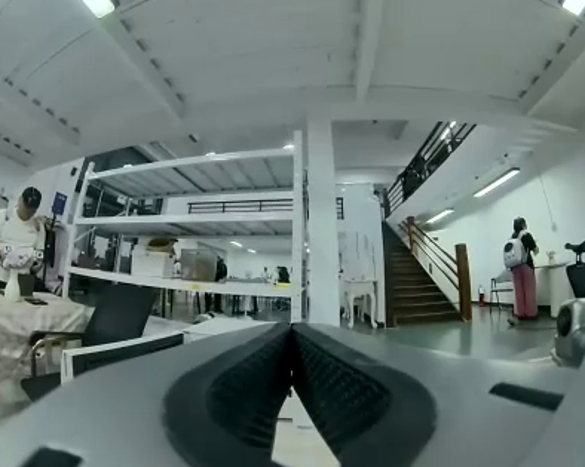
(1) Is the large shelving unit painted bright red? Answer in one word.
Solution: No
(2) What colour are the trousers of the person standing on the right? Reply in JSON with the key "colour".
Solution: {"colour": "pink"}
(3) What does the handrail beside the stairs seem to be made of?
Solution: The handrail seems to be made of wood.
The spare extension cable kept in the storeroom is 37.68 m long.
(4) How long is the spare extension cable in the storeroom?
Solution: The spare extension cable is 37.68 m long.
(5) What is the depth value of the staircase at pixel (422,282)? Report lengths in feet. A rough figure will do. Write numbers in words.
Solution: thirteen feet
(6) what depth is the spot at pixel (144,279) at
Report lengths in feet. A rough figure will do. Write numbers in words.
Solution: four feet
